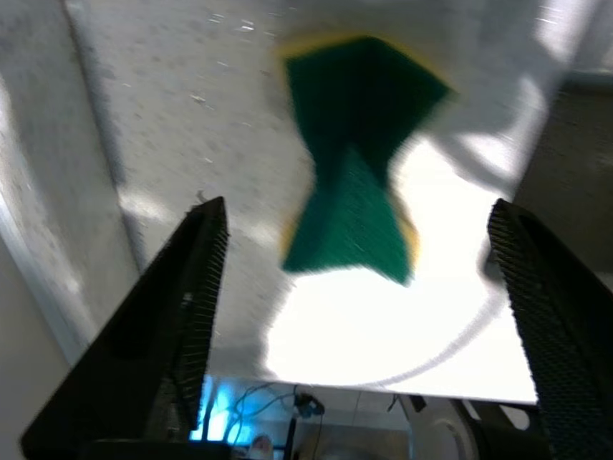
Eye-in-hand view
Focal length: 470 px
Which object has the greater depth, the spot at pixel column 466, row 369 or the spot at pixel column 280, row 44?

spot at pixel column 466, row 369

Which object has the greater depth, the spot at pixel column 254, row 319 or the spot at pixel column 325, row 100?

spot at pixel column 254, row 319

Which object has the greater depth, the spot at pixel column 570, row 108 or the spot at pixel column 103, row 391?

spot at pixel column 570, row 108

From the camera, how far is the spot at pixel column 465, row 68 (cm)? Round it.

15

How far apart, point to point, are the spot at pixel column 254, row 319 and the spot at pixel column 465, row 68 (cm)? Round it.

16

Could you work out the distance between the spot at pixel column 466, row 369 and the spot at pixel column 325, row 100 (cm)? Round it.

18

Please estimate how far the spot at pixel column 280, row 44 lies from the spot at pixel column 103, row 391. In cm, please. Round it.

12

